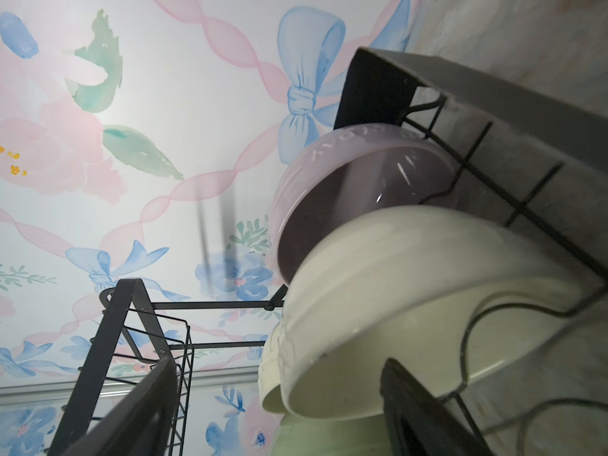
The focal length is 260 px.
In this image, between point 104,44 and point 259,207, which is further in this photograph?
point 259,207

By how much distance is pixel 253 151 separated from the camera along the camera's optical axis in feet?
0.969

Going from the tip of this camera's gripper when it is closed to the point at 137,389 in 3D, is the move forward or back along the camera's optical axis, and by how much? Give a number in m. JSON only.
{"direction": "back", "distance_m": 0.031}

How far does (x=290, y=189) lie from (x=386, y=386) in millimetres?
95

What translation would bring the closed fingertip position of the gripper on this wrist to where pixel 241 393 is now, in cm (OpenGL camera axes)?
(-16.5, -36.6, -58.0)

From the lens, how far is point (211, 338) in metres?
0.562

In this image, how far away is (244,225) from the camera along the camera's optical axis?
36.5 cm

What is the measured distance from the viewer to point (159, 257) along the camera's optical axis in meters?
0.381

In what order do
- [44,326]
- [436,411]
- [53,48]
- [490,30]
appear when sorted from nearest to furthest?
[436,411]
[490,30]
[53,48]
[44,326]

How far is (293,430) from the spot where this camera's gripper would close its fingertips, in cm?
10.7

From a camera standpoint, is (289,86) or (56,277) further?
(56,277)

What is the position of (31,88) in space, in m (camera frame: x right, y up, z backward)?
(-0.258, 0.123, -0.218)

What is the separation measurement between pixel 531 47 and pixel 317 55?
160mm

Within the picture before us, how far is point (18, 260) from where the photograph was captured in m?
0.342

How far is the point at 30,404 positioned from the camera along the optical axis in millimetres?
565

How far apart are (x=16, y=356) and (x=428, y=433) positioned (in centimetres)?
80.2

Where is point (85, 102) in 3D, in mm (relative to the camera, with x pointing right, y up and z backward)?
(-217, 115, -234)

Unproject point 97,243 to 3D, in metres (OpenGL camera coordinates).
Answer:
(-0.301, -0.021, -0.345)

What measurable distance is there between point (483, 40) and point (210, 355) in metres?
0.702

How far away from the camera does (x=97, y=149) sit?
0.863 ft

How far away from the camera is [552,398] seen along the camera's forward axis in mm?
128

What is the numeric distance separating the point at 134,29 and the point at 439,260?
11.04 inches

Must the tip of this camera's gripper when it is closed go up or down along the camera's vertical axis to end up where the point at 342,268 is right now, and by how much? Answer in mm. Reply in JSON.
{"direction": "up", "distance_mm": 37}

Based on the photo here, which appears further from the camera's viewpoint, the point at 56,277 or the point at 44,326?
the point at 44,326

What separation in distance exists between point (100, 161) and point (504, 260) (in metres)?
0.358

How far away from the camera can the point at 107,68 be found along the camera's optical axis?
0.220m

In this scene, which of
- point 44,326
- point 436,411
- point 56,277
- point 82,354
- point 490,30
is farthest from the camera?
point 82,354
